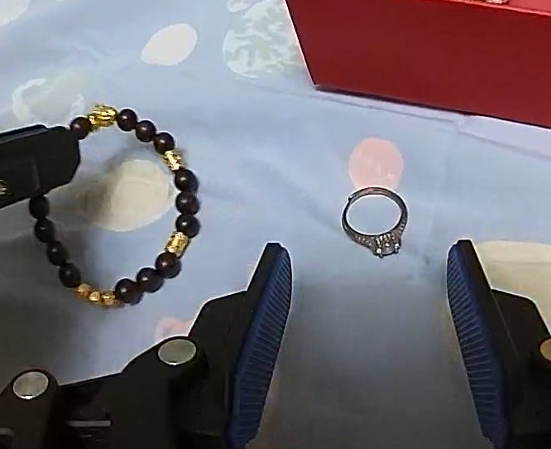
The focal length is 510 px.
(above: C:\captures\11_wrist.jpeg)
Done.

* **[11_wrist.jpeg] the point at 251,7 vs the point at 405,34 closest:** The point at 405,34
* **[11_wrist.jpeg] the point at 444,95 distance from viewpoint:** 16 cm
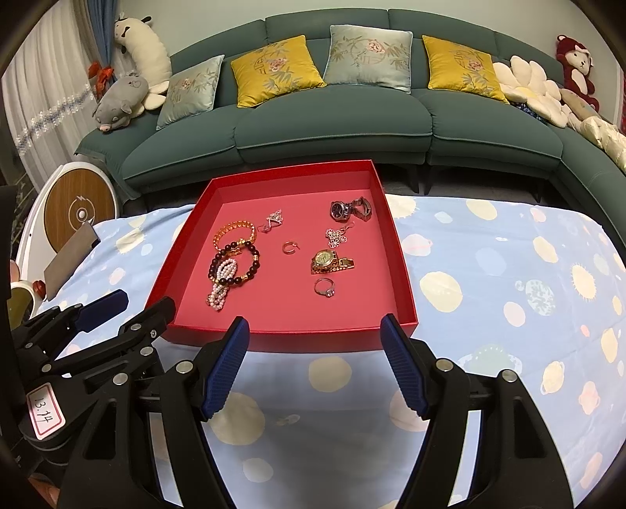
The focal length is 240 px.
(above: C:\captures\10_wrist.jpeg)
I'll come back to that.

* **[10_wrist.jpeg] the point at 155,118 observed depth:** 104 cm
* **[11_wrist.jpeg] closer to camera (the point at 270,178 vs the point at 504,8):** The point at 504,8
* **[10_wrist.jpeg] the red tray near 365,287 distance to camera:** 23 cm
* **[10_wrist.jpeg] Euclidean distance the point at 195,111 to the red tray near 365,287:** 126 cm
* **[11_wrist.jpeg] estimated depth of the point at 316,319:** 15 cm
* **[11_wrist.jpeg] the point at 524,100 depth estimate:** 14 cm
